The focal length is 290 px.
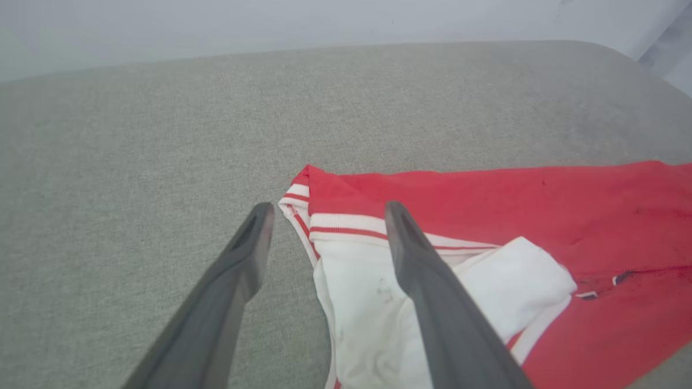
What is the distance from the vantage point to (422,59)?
0.368m

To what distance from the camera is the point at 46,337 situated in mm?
144

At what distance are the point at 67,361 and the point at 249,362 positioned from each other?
0.313 feet

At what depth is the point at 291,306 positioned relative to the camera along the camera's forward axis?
170 millimetres

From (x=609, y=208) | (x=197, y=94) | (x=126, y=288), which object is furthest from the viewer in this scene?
(x=197, y=94)

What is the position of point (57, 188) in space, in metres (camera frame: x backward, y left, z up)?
(-0.196, 0.211, 0.005)

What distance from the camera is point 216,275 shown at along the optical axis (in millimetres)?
73

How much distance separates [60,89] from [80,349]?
0.273m

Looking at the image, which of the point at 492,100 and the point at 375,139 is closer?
the point at 375,139

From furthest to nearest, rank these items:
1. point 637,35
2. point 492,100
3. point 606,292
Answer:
point 637,35
point 492,100
point 606,292

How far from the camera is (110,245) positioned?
0.176m

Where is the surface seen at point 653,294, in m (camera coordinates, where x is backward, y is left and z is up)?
(-0.192, -0.217, -0.071)

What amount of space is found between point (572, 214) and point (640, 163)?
12.3cm

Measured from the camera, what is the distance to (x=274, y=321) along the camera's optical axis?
0.538 feet

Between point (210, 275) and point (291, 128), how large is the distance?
7.94 inches

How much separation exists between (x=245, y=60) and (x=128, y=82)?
0.411 feet

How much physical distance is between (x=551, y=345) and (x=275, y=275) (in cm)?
17.2

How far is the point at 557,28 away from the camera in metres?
0.663

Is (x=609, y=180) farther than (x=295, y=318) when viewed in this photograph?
Yes

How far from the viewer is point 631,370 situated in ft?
0.555

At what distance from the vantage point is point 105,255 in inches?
6.78

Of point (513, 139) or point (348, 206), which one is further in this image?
point (513, 139)

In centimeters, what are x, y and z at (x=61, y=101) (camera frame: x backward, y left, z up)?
(-25.7, 27.5, 9.0)
